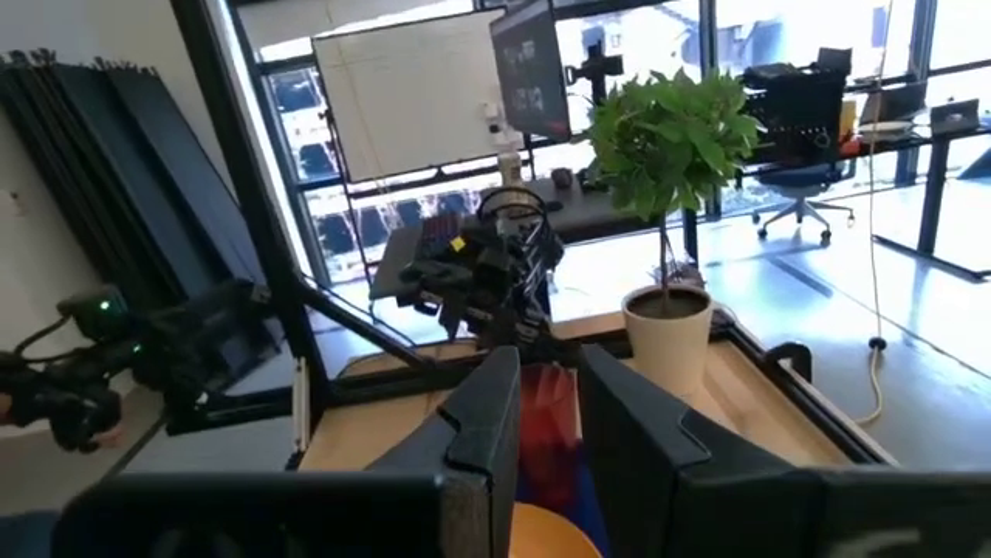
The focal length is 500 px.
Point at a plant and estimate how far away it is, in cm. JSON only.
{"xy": [669, 148], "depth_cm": 58.3}
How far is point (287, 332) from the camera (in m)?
0.83
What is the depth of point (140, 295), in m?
2.60
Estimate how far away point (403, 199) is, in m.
3.51
